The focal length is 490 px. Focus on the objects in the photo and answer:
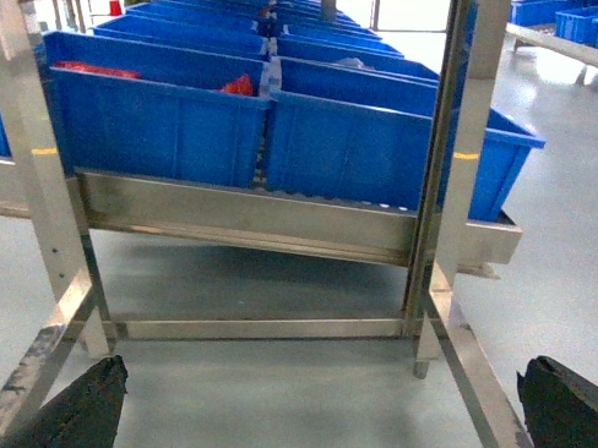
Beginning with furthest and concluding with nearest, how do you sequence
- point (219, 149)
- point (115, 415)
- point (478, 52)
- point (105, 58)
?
point (105, 58), point (219, 149), point (478, 52), point (115, 415)

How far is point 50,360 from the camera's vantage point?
0.618 metres

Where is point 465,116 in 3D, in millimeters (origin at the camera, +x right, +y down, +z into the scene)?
(218, -140, 668)

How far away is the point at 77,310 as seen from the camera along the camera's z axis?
709 mm

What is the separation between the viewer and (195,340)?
945 millimetres

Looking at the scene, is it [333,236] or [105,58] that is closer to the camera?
[333,236]

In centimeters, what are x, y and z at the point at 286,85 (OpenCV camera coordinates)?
(-3.0, -30.8, 111.4)

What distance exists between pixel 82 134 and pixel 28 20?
231mm

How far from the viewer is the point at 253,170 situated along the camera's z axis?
87.0 centimetres

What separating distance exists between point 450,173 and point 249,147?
33.0 cm

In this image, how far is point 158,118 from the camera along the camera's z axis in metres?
0.798

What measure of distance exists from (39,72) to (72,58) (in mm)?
490

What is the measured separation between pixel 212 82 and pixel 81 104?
36.4cm

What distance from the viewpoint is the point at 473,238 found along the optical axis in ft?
2.899

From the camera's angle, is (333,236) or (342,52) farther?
(342,52)

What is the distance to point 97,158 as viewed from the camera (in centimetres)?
83.1

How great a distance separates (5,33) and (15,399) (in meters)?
0.441

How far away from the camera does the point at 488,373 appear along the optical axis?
0.621 metres

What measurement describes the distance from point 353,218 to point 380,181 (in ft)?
0.295

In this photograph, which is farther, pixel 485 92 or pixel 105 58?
pixel 105 58

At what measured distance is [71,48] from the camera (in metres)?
1.048

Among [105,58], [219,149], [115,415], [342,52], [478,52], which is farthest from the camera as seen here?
[342,52]

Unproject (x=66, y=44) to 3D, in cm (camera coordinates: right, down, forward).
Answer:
(-49.2, -38.0, 103.8)
